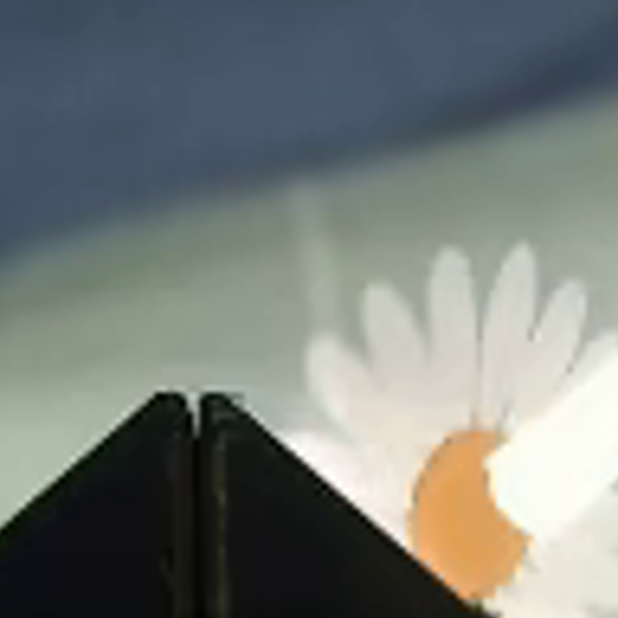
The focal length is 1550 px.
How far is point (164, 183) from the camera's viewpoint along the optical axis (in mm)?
314

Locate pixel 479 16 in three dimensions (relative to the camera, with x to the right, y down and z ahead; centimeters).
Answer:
(4.0, -6.9, 36.2)

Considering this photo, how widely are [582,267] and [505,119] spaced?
0.044m

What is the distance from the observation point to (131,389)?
0.312 m

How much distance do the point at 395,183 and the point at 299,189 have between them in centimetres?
2.7

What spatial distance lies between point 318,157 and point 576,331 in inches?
3.45

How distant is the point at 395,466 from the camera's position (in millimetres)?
352

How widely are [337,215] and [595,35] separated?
9.1 centimetres

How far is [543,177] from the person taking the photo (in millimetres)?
375

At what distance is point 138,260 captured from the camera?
1.023 ft

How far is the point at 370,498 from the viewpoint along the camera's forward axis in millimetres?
348

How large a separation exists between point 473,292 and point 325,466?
0.056m

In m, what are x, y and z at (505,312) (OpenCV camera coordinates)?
(0.046, 0.001, 0.369)

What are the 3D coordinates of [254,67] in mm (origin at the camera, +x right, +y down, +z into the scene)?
(-12, -51, 326)

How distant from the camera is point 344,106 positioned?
1.117ft

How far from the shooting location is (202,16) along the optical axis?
318 millimetres

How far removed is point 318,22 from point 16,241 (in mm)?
86

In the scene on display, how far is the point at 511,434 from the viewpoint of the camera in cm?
37.3
